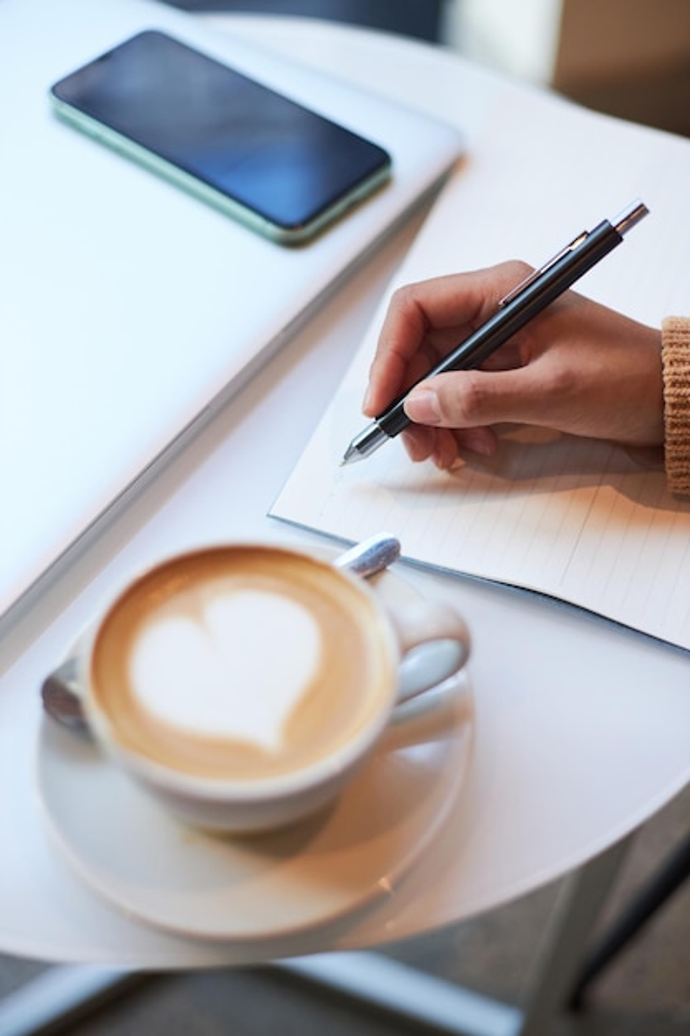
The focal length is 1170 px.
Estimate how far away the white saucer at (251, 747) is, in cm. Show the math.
Opposite edges: (40, 742), (467, 742)
True size parallel to the image plane ≈ 16.8 cm
Size in the image = 467 - 40 = 427 px
Distance from the camera = focal length × true size / size in the image = 1170 × 16.8 / 427 = 46.0 cm
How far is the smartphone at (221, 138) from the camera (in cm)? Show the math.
Opposite edges: (85, 64), (353, 209)
True size parallel to the image plane ≈ 19.5 cm
Size in the image = √((353 - 85)² + (209 - 64)²) = 305 px
Distance from the camera = focal length × true size / size in the image = 1170 × 19.5 / 305 = 74.8 cm
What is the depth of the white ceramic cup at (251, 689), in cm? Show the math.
Opposite edges: (78, 663), (466, 663)
True size parallel to the image plane ≈ 14.6 cm
Size in the image = 466 - 78 = 388 px
Distance from the camera = focal length × true size / size in the image = 1170 × 14.6 / 388 = 44.0 cm
